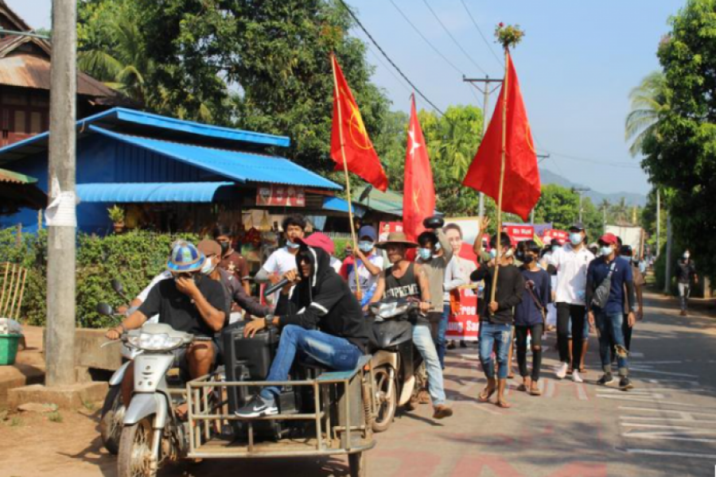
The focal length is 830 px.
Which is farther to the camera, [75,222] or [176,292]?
[75,222]

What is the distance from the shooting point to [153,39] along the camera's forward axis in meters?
25.8

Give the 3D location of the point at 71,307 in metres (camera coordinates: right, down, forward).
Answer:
(-3.16, 0.76, 9.16)

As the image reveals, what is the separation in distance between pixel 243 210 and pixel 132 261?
243 inches

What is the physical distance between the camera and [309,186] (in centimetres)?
1812

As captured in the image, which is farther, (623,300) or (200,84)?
(200,84)

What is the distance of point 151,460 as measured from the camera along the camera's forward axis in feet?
19.0

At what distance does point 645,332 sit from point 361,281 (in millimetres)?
10080

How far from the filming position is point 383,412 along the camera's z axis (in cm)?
828

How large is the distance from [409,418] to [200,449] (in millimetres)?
3585

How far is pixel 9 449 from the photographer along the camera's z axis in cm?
745

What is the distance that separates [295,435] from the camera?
618 cm

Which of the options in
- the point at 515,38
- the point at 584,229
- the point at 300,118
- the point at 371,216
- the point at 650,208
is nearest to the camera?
the point at 515,38

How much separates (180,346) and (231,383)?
22.4 inches

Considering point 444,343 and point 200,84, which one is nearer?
point 444,343

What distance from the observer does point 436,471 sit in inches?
265

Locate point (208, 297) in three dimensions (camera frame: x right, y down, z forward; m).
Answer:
(-1.21, 0.48, 6.68)

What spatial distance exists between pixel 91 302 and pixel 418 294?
5.34 metres

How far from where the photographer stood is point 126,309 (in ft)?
23.5

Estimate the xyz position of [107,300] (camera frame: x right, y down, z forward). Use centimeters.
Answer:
(-355, 88, 1179)

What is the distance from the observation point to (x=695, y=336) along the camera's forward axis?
61.4 ft

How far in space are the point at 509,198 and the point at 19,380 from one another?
633 centimetres

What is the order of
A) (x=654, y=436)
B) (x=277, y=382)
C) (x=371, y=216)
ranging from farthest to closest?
(x=371, y=216) → (x=654, y=436) → (x=277, y=382)
